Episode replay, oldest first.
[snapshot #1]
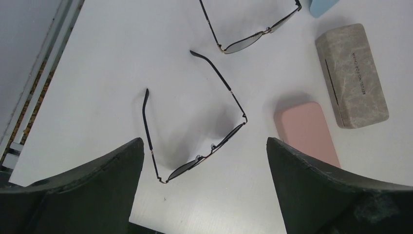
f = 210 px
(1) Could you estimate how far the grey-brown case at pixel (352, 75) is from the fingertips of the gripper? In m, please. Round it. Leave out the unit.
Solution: 0.29
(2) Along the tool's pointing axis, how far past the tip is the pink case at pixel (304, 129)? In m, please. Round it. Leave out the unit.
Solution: 0.11
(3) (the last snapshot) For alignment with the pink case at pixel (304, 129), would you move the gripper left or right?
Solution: right
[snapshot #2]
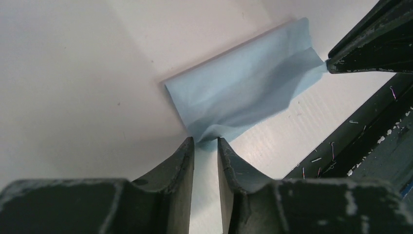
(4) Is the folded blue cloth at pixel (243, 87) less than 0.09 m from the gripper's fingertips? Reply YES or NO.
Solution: YES
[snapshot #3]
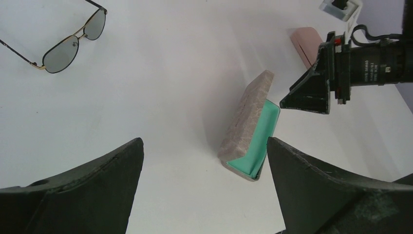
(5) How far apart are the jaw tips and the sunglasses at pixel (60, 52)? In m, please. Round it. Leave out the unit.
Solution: 0.27
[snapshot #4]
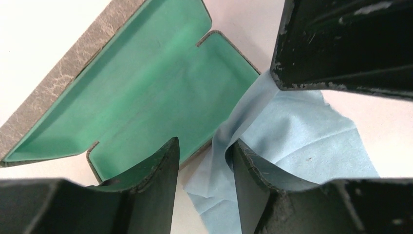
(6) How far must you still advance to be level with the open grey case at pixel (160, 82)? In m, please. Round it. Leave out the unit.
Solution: 0.06
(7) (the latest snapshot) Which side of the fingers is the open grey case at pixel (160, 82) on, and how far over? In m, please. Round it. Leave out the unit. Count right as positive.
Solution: -0.04
